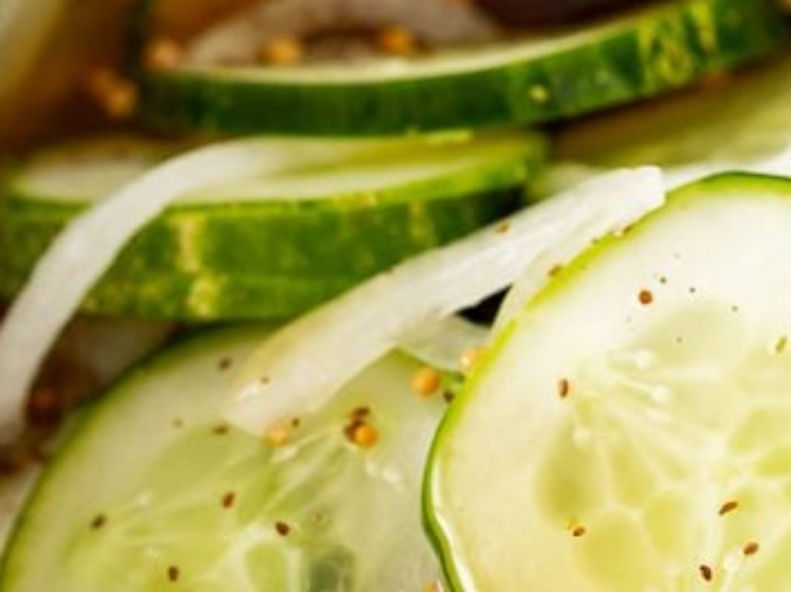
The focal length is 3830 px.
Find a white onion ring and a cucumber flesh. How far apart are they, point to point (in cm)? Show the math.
White onion ring: pixel (427, 293), depth ≈ 30.5 cm
Cucumber flesh: pixel (738, 470), depth ≈ 28.4 cm
Difference across the image ≈ 2.7 cm
Depth difference = 30.5 − 28.4 = 2.1 cm
Distance = √(difference across the image² + depth difference²) = √(2.7² + 2.1²) = 3.4 cm
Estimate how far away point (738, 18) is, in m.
0.326
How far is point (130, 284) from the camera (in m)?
0.316
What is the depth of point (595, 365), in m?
0.287
